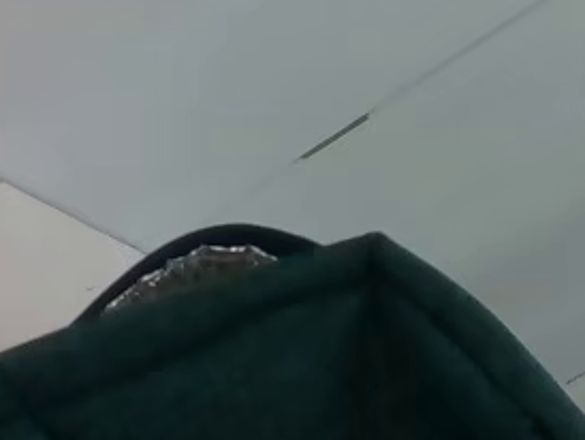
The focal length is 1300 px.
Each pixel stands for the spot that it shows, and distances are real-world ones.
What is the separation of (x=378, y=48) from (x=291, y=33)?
5.9cm

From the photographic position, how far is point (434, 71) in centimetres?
67.7

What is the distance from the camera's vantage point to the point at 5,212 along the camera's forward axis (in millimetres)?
595

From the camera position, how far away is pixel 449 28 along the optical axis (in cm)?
64.8

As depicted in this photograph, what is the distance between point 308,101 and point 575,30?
0.162m

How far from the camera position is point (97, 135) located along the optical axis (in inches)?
23.83

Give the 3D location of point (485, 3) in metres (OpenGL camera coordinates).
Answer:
(0.096, 0.108, -0.642)

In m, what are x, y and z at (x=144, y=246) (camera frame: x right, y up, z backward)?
(-0.080, -0.014, -0.714)

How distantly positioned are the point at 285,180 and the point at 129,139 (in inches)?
4.77

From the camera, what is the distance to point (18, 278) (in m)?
0.572

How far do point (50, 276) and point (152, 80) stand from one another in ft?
0.332

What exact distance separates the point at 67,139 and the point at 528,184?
0.368 metres

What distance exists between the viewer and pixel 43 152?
0.600 m

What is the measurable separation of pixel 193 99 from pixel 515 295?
0.500m

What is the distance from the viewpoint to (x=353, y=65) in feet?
2.100

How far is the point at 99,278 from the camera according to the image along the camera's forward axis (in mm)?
650

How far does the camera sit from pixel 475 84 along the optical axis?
709 mm

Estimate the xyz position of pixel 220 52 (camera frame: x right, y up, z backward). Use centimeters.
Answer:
(-3.2, 7.5, -58.7)
